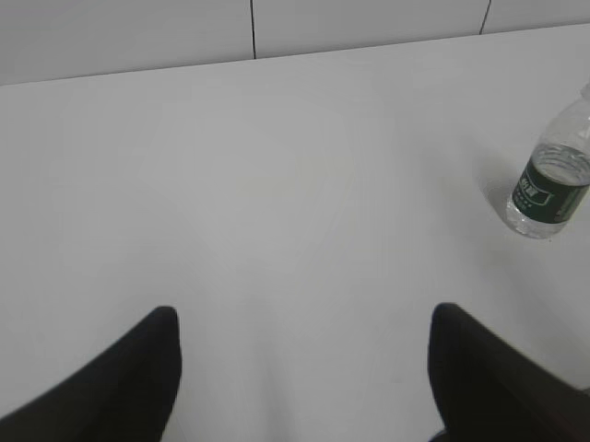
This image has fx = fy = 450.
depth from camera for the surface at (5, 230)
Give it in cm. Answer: 47.1 centimeters.
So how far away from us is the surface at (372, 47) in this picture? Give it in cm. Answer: 75.5 centimeters.
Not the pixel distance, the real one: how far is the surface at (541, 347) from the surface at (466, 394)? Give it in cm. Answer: 35.4 centimeters.
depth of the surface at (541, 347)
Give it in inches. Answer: 15.5 inches.
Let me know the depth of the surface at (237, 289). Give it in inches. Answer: 16.9 inches.
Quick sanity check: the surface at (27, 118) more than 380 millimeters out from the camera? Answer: Yes.
